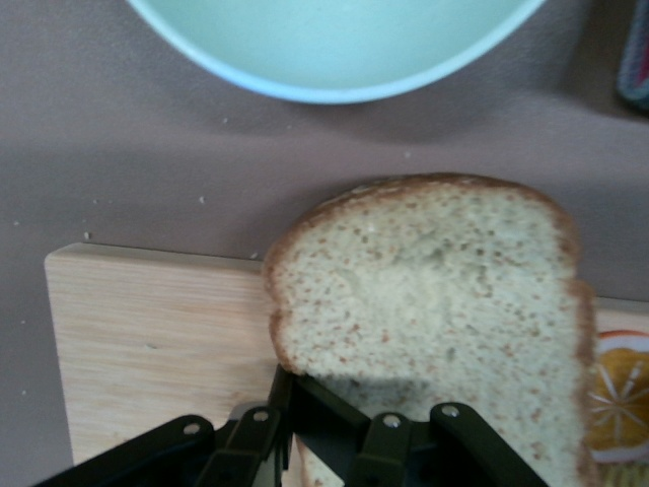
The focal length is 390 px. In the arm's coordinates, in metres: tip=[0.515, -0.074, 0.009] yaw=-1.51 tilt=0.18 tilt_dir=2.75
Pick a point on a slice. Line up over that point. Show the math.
Slice: pixel (424, 291)
Going straight down, the gripper lands at: (304, 368)
Offset right in the picture ≈ 0.043 m
Offset up in the picture ≈ 0.052 m
Picture right, in the arm's axes = (cos(yaw), sin(yaw)) = (cos(-1.51), sin(-1.51)) = (0.061, -0.998)
Picture up, in the arm's axes = (-sin(yaw), cos(yaw)) = (0.998, 0.061)
Move = offset right × picture right + offset up × picture up = 0.043 × (0.061, -0.998) + 0.052 × (0.998, 0.061) = (0.055, -0.040) m
New position = tip + move = (0.515, -0.074) + (0.055, -0.040) = (0.570, -0.114) m
Distance to move = √(0.055² + (-0.040)²) = 0.068 m
Lined up to begin with (within 0.02 m)? 0.068 ≥ 0.02, so no
